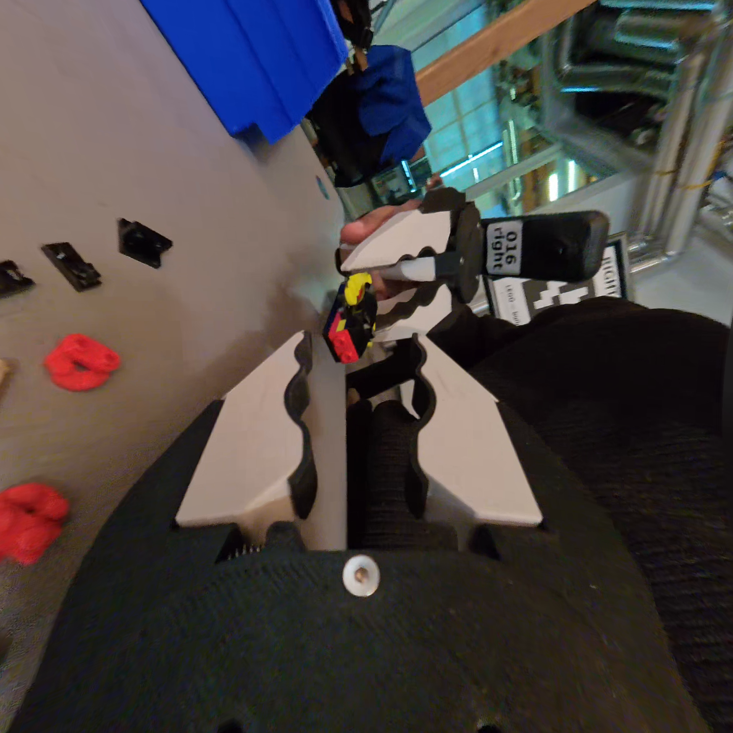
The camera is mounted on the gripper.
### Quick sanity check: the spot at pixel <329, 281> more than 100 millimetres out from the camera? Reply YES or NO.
YES

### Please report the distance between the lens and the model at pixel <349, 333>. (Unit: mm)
126 millimetres

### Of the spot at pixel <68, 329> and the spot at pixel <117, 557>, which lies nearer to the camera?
The spot at pixel <117, 557>

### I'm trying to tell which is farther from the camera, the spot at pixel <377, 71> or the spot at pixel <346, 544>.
The spot at pixel <377, 71>

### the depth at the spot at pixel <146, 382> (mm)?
119 millimetres

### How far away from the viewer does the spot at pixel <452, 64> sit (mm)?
2048 millimetres

